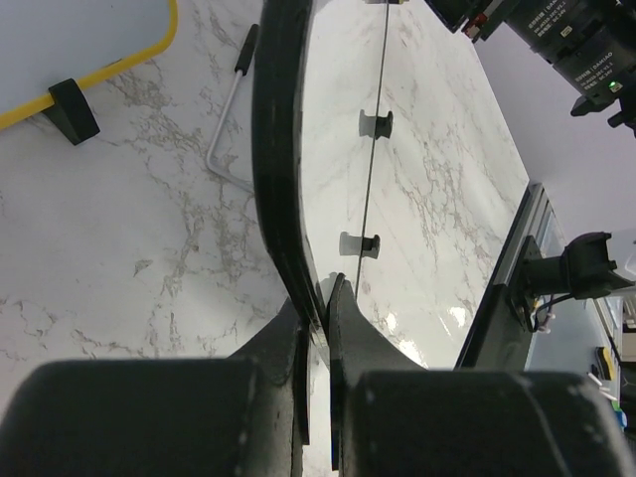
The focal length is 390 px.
ok so the metal hex key at (229,109) and the surface at (601,291), which one is further away from the camera in this shot
A) the metal hex key at (229,109)
B) the surface at (601,291)
Answer:
B)
Need depth of the surface at (562,89) from the camera.
A) 75.4 cm
B) 35.9 cm
Answer:
A)
What's the z-distance of the surface at (212,132) from the camera?
A) 53.8 cm
B) 29.4 cm
C) 98.5 cm
Answer:
B)
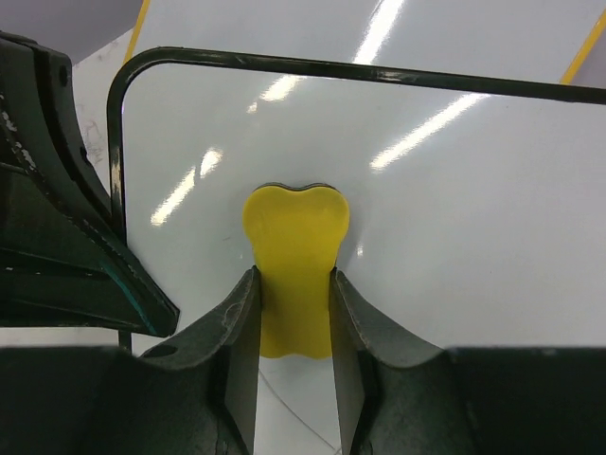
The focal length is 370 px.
Need depth of the surface at (313,193) from the camera.
A) 24.7 cm
B) 13.2 cm
C) 86.2 cm
D) 46.1 cm
Answer:
B)
What's the z-distance of the yellow eraser at (296,250) from the camera?
A) 29.7 cm
B) 64.3 cm
C) 6.3 cm
D) 13.7 cm
Answer:
D)
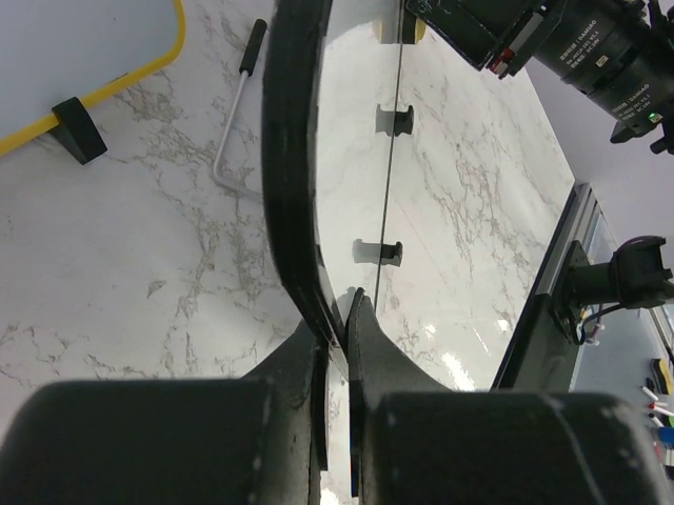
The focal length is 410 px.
Need depth of the black handle at (253,48) from the camera.
A) 71.4 cm
B) 32.6 cm
Answer:
B)
What's the z-distance of the surface at (634,294) from the camera?
A) 95.3 cm
B) 56.1 cm
Answer:
B)
